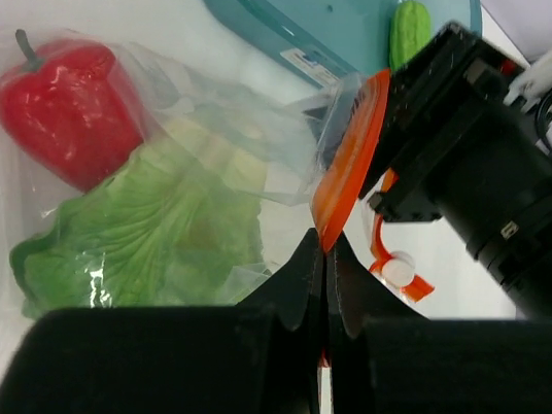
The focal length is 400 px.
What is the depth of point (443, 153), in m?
0.176
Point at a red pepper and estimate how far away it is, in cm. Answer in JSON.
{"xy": [68, 106], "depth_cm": 24.7}
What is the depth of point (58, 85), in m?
0.244
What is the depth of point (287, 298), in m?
0.084
